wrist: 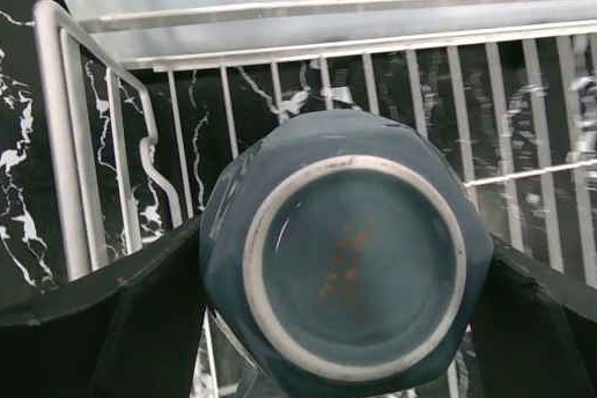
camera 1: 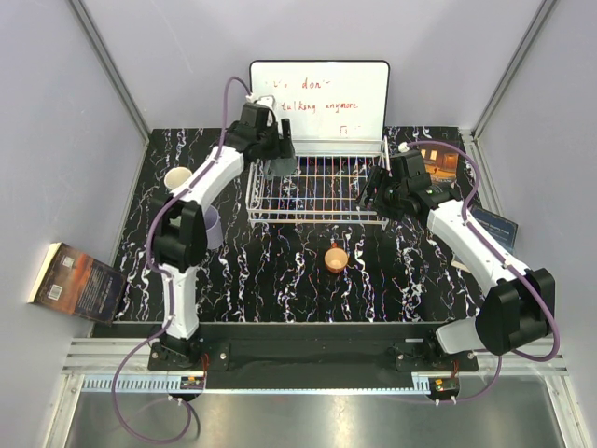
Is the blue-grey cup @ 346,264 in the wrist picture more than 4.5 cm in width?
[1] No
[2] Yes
[2] Yes
